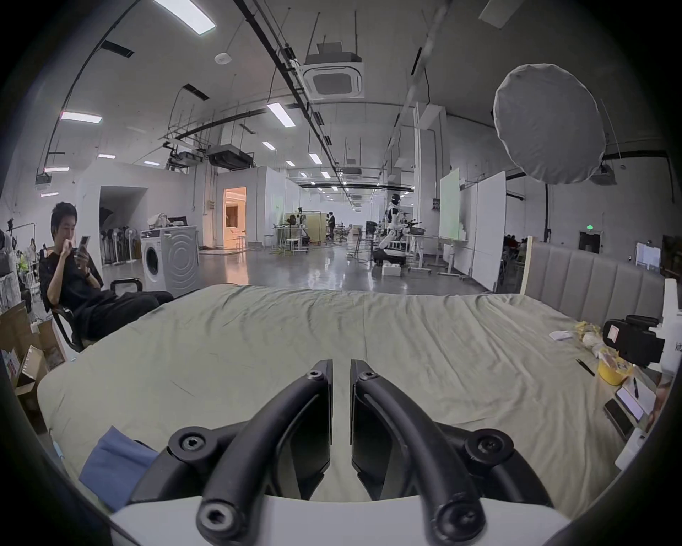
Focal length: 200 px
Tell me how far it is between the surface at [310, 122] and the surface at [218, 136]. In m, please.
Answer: It's about 3.94 metres.
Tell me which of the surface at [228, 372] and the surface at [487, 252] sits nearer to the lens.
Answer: The surface at [228, 372] is closer.
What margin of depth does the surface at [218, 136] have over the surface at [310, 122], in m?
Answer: Around 1.10 metres, I think.
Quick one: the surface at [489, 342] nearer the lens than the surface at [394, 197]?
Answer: yes
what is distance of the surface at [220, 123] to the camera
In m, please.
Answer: The surface at [220, 123] sits about 3.73 metres away.
